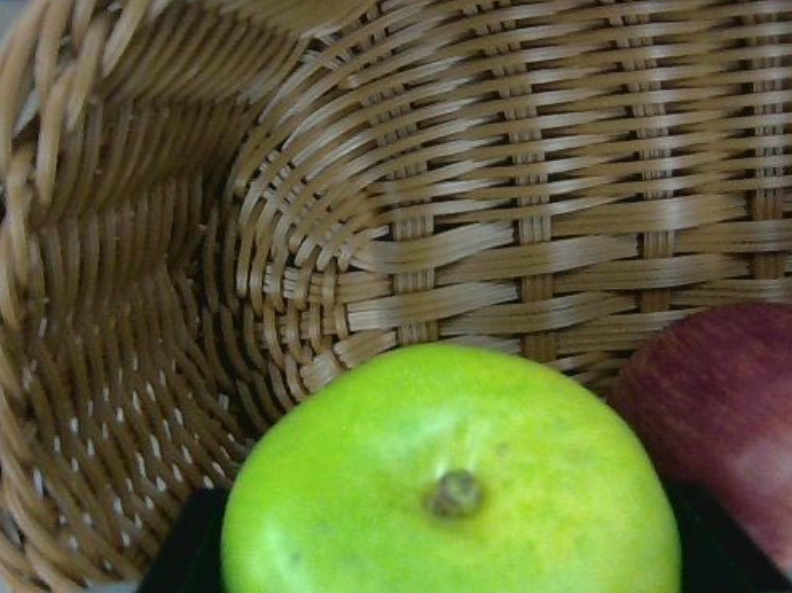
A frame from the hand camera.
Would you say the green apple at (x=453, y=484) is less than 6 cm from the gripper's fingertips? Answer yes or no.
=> yes
